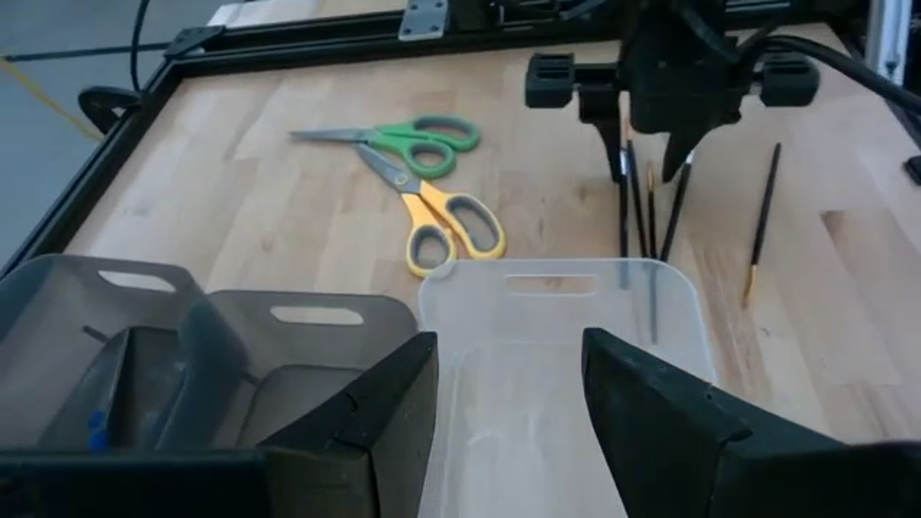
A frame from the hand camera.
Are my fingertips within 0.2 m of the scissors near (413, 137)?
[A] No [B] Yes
A
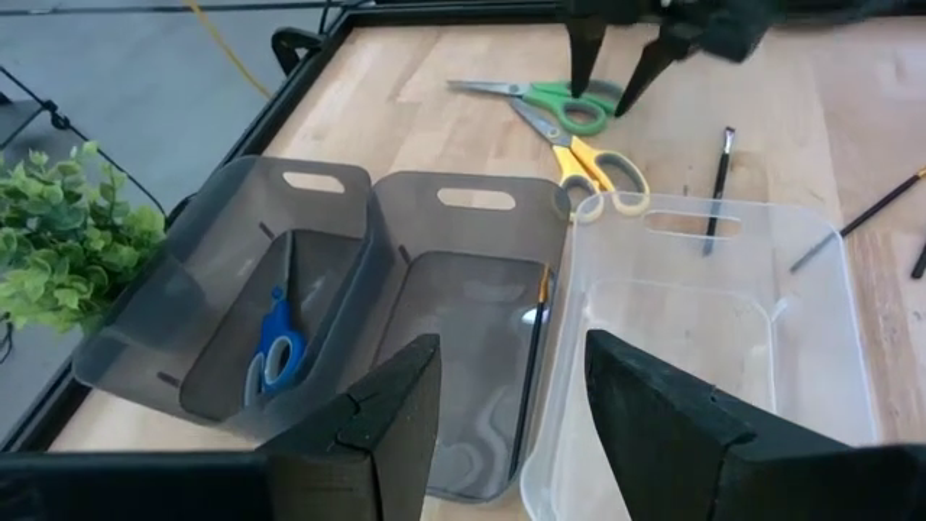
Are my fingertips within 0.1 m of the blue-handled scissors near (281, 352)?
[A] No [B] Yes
A
